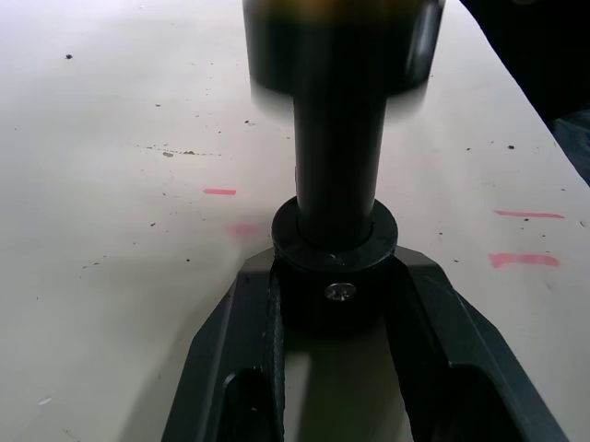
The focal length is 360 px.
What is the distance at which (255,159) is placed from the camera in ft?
0.436

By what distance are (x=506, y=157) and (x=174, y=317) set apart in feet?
0.425

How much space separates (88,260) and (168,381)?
44 mm

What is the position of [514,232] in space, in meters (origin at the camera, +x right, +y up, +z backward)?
(0.068, -0.004, -0.112)

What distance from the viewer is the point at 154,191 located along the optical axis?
12.3 centimetres

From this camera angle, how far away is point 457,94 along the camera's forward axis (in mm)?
169

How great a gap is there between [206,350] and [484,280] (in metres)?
0.077

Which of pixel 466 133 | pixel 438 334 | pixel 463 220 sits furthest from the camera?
pixel 466 133

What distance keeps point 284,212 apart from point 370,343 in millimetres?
38

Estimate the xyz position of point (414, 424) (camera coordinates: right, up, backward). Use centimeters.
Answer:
(2.3, -4.0, -7.0)

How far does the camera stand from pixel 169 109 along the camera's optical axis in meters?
0.154

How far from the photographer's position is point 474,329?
6.3cm

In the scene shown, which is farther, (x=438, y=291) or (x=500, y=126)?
(x=500, y=126)

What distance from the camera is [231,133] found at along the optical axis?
143 mm

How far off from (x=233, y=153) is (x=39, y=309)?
0.077 m

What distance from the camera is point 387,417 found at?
0.079 meters

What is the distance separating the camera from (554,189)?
12.7 centimetres

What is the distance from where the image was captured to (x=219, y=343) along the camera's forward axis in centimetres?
6.3

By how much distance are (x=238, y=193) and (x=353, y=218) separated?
5.8 cm

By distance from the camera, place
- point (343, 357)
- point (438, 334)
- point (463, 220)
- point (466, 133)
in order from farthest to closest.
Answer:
point (466, 133)
point (463, 220)
point (343, 357)
point (438, 334)

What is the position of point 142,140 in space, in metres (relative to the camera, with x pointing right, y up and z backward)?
(-0.059, 0.031, -0.140)

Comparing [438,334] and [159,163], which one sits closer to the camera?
[438,334]

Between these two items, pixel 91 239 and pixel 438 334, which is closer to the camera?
pixel 438 334
